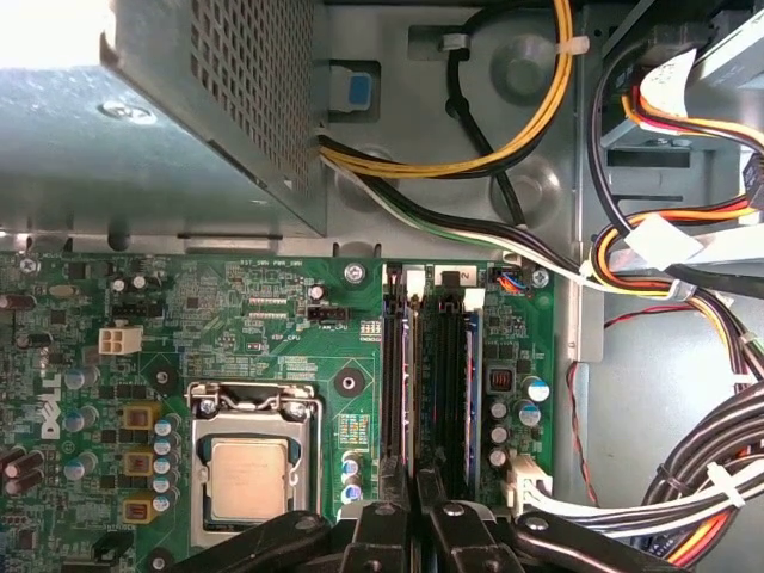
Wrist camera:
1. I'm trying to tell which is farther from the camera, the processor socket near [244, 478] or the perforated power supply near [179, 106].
processor socket
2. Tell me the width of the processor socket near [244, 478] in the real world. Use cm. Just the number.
3.0
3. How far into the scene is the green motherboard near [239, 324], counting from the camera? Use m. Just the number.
0.189
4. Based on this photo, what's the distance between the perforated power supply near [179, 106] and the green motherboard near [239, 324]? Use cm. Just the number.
13.5
